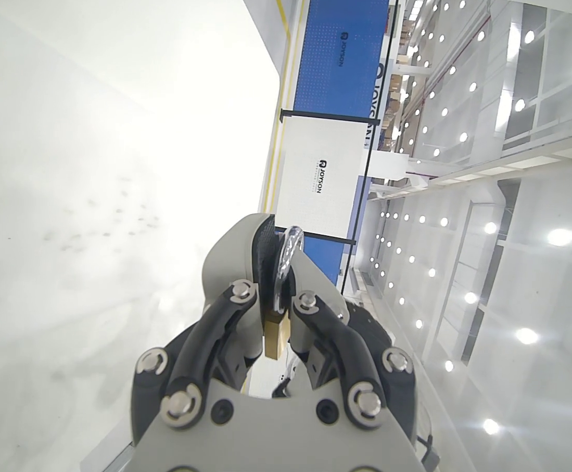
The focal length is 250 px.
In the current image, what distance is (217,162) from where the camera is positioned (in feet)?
1.293

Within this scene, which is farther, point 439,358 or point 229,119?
point 439,358

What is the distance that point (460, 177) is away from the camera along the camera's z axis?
18.591 feet

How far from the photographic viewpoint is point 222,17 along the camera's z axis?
12.30 inches

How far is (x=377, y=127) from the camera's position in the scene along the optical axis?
116.51 inches

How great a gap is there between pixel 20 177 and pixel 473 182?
7636 mm

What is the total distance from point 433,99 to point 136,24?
26.536 feet

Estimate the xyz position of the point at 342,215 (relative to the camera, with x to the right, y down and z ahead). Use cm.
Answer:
(70.8, -25.5, 315.3)

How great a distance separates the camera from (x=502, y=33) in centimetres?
425.2

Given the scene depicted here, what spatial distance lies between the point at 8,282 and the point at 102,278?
7.9 cm

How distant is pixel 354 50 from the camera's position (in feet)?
9.422

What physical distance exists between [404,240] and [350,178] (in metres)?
5.552

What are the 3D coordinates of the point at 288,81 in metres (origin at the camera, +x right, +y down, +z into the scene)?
(0.026, -1.920, 3.075)

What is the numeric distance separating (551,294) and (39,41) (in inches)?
260.74

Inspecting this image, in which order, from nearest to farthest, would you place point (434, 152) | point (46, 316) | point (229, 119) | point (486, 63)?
point (46, 316) → point (229, 119) → point (486, 63) → point (434, 152)

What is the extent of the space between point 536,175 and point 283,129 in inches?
200.90

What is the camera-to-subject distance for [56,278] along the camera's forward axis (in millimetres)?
183

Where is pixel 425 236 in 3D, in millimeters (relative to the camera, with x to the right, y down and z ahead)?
(4251, 17, 7571)

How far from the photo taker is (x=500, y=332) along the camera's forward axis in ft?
16.894

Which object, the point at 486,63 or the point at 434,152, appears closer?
the point at 486,63

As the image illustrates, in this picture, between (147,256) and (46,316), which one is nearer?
(46,316)

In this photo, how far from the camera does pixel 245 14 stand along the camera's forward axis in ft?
1.204

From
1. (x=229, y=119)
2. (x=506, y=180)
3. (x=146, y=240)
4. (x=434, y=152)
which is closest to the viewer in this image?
(x=146, y=240)
